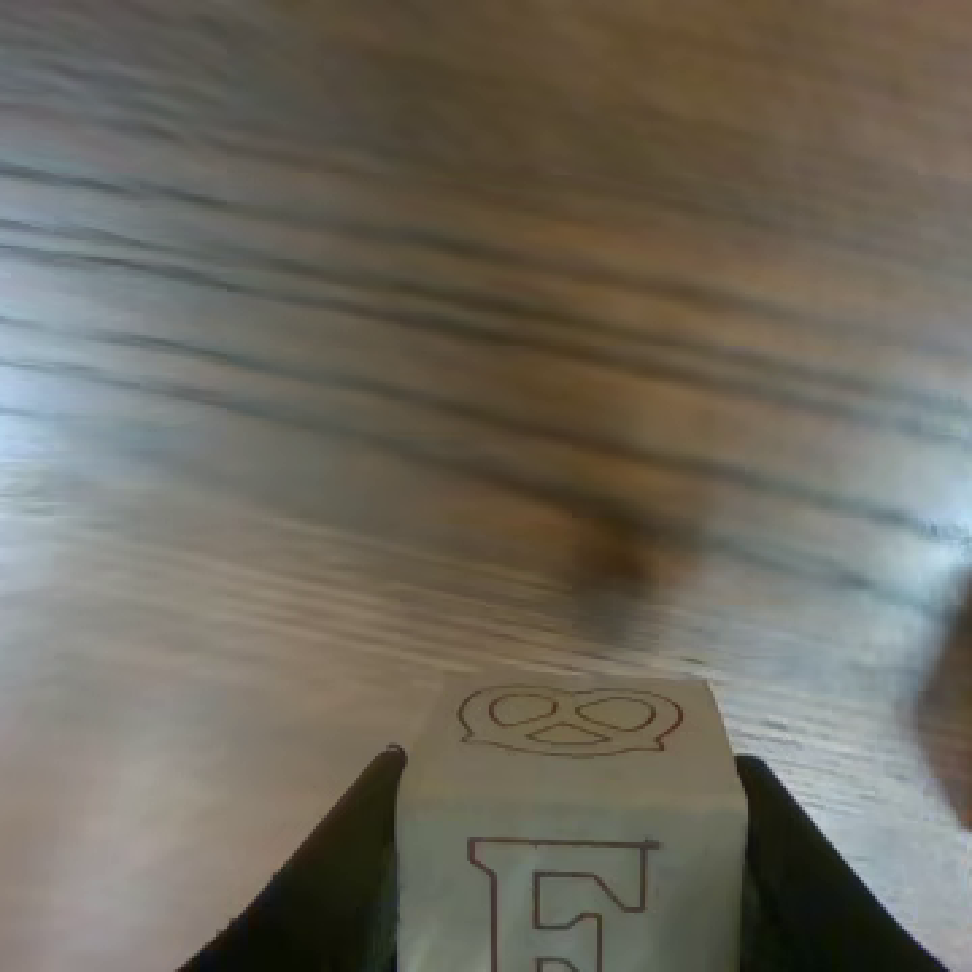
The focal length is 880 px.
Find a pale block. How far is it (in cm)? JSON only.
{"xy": [568, 792], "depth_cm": 7.3}
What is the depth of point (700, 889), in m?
0.073
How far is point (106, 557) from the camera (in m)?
0.111
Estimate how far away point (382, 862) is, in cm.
7.4
